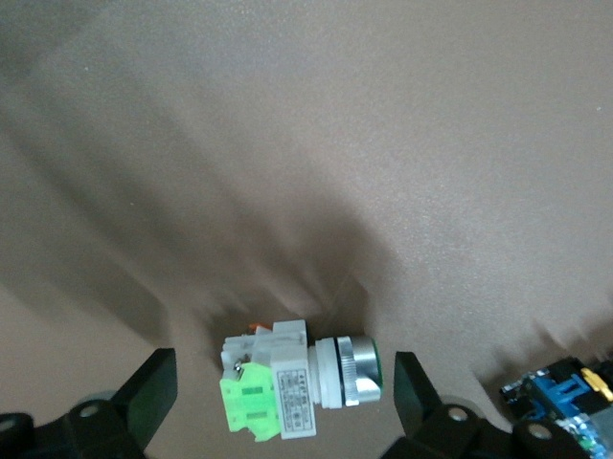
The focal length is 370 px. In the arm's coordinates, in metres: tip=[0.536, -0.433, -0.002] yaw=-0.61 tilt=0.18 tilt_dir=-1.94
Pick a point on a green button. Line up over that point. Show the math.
Green button: at (297, 378)
Where the gripper would land: (286, 373)
Gap right in the picture ~ 0.005 m
Gap up in the picture ~ 0.014 m
Picture right, in the arm's axes = (cos(yaw), sin(yaw)) = (cos(-0.61), sin(-0.61)) = (0.820, -0.573)
Picture up, in the arm's axes = (-sin(yaw), cos(yaw)) = (0.573, 0.820)
Move = gap right * picture right + gap up * picture up = 0.005 * (0.820, -0.573) + 0.014 * (0.573, 0.820) = (0.012, 0.009) m
New position = tip + move = (0.536, -0.433) + (0.012, 0.009) = (0.548, -0.424) m
Distance to move = sqrt(0.012**2 + 0.009**2) = 0.015 m
Lined up before moving (within 0.02 m)? 0.015 < 0.02, so yes
